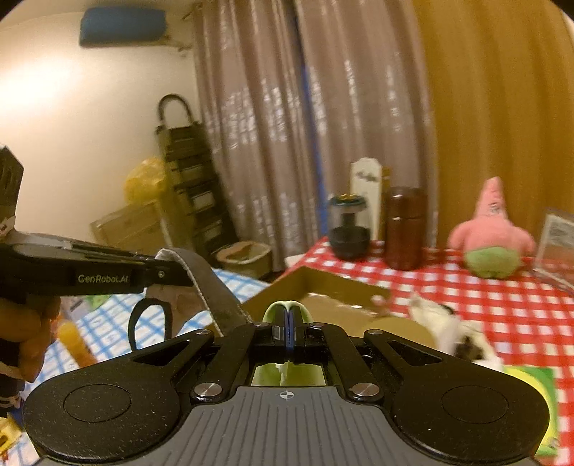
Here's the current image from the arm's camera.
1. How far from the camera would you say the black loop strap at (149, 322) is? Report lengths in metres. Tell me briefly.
The depth of the black loop strap at (149, 322) is 1.013 m.
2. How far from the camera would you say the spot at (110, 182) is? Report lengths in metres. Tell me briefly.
The depth of the spot at (110, 182) is 1.579 m.
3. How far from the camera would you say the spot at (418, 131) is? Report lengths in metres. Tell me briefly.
The depth of the spot at (418, 131) is 1.275 m.
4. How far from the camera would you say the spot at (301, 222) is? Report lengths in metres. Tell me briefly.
The depth of the spot at (301, 222) is 1.968 m.
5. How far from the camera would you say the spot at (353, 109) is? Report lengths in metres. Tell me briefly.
The depth of the spot at (353, 109) is 1.415 m.
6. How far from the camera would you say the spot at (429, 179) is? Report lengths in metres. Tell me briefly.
The depth of the spot at (429, 179) is 1.371 m.
